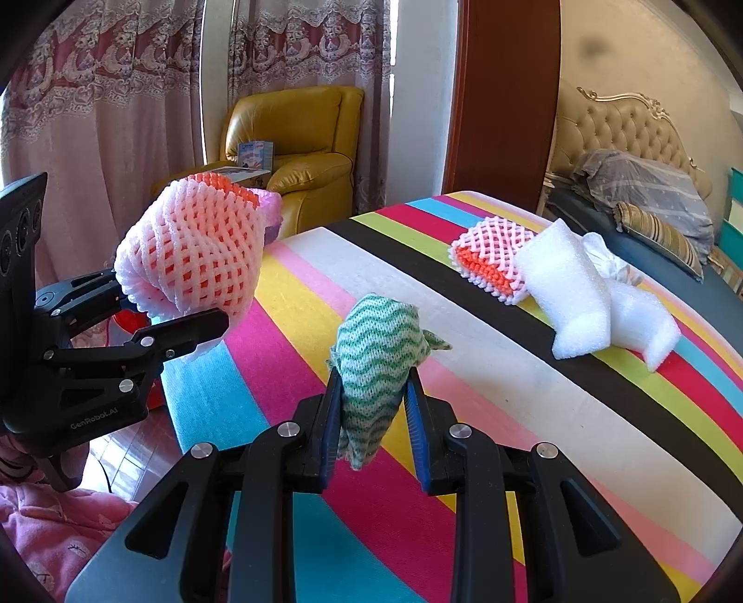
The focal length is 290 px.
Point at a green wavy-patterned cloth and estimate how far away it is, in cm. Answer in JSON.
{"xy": [383, 340], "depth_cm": 10.8}
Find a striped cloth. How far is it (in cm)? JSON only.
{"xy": [398, 551], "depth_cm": 9.7}
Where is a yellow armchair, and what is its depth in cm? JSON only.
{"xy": [310, 126], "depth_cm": 125.2}
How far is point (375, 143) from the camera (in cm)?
151.1
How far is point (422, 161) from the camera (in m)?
1.383
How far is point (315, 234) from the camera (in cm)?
34.7
